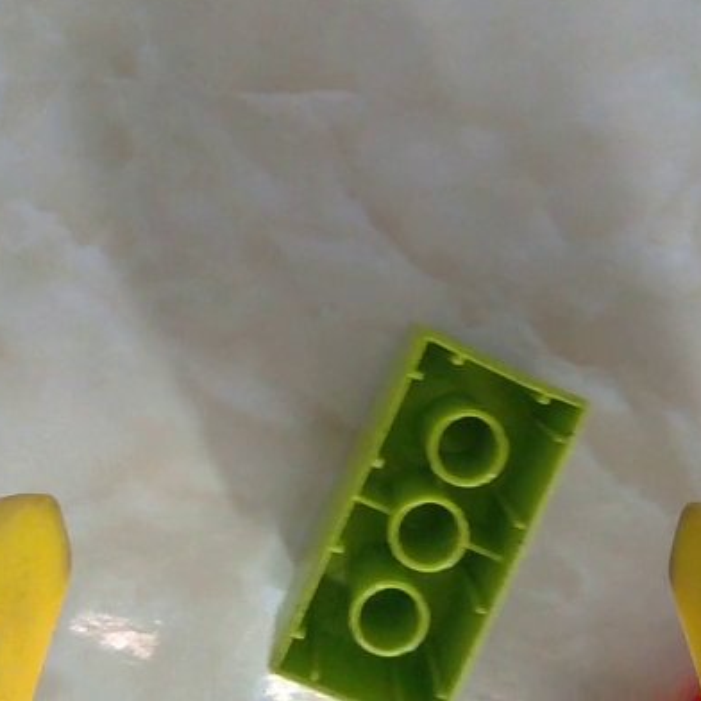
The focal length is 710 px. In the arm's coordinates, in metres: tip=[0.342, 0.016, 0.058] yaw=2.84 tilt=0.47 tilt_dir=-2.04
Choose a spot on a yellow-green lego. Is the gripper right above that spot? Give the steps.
Yellow-green lego: at (430, 533)
Spot straight below the gripper: (352, 465)
Error right in the picture ≈ 0.014 m
Error up in the picture ≈ -0.012 m
Picture right, in the arm's axes = (cos(yaw), sin(yaw)) = (cos(2.84), sin(2.84)) = (-0.955, 0.297)
Picture up, in the arm's axes = (-sin(yaw), cos(yaw)) = (-0.297, -0.955)
Move = error right × picture right + error up × picture up = 0.014 × (-0.955, 0.297) + (-0.012) × (-0.297, -0.955) = (-0.010, 0.016) m
Goal = tip + move = (0.342, 0.016) + (-0.010, 0.016) = (0.332, 0.032) m
Distance to move = √((-0.010)² + 0.016²) = 0.019 m
Lined up (within 0.02 m)? 0.019 < 0.02, so yes
